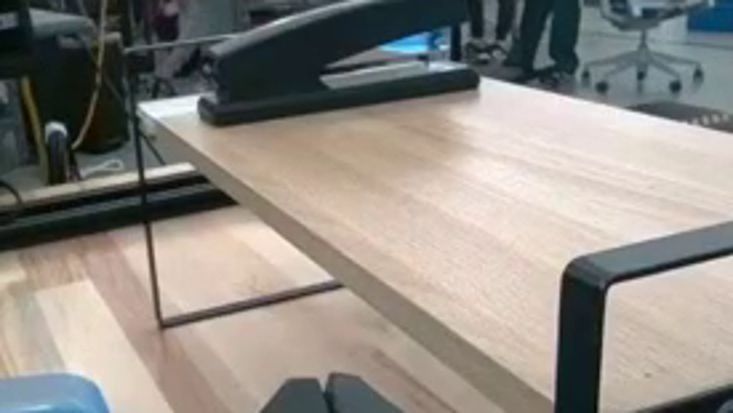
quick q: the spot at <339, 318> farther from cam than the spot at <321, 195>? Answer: Yes.
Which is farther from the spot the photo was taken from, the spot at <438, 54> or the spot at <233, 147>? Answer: spot at <438, 54>
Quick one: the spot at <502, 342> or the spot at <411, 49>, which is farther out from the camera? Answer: spot at <411, 49>
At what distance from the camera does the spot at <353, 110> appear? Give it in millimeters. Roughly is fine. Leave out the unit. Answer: 476
